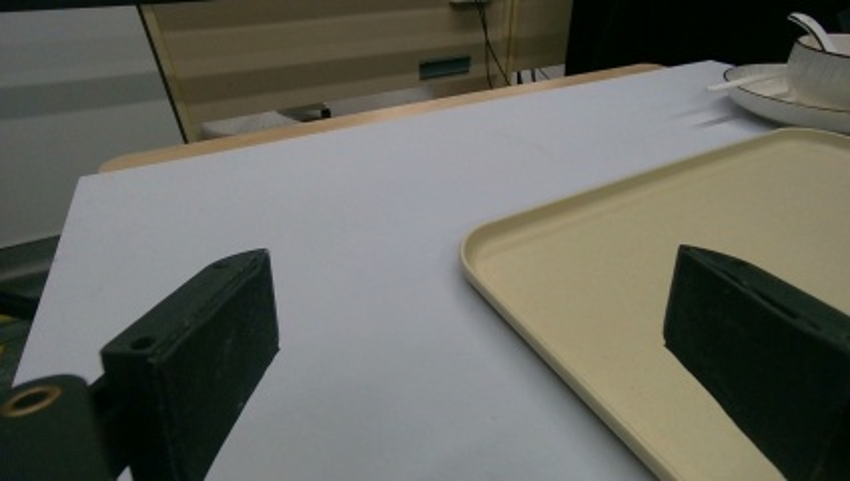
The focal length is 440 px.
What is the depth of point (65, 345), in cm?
20.7
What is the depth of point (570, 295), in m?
0.228
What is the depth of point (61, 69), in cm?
102.8
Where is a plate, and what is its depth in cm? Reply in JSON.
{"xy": [768, 103], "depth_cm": 40.2}
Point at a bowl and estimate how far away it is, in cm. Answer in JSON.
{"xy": [818, 69], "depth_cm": 37.9}
